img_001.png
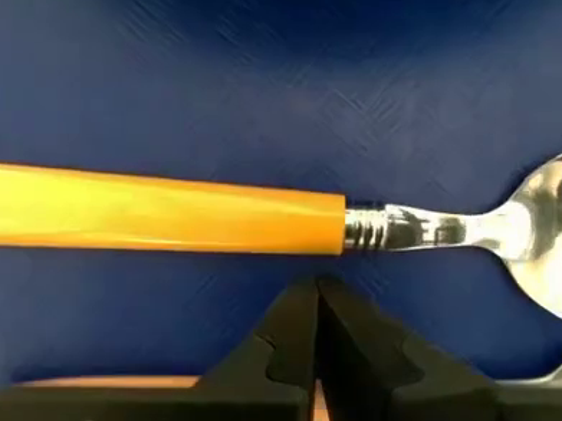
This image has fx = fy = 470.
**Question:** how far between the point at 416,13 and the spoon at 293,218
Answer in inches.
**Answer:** The vector from the point at 416,13 to the spoon at 293,218 has a length of 2.1 inches.

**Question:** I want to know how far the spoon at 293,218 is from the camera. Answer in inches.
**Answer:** The depth of the spoon at 293,218 is 4.0 inches.

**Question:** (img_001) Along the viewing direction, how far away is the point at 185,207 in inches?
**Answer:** Looking through the camera, the point at 185,207 is about 4.0 inches away.

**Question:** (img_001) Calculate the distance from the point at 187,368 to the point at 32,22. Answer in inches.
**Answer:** The distance of the point at 187,368 from the point at 32,22 is about 3.5 inches.

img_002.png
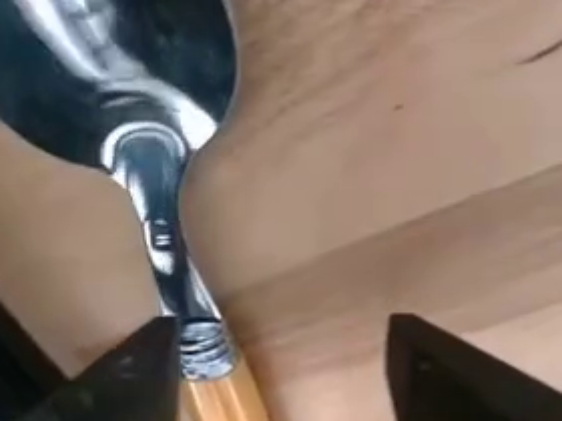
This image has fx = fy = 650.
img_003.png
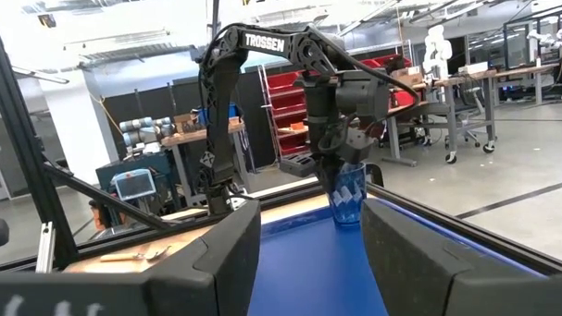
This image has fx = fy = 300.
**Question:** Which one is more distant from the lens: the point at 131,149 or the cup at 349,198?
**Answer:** Comparing how far the point at 131,149 and the cup at 349,198 are from the camera, the farther is the point at 131,149.

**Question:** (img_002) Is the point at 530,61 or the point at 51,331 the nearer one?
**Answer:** Of the point at 530,61 and the point at 51,331, the one in front from the camera's view is the point at 530,61.

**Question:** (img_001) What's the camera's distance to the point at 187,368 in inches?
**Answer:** The point at 187,368 sits 4.3 inches from the camera.

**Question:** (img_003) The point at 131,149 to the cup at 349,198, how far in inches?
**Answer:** The direct distance between the point at 131,149 and the cup at 349,198 works out to 92.5 inches.

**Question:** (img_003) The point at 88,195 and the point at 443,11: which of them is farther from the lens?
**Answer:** Between the point at 88,195 and the point at 443,11, the one lying at greater depth is the point at 443,11.

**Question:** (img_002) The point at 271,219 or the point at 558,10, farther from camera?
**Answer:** Ranking the point at 271,219 and the point at 558,10 by depth, the farther comes out as the point at 271,219.

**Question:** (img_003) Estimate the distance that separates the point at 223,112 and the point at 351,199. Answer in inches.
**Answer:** Going straight from the point at 223,112 to the point at 351,199 covers 13.3 inches.

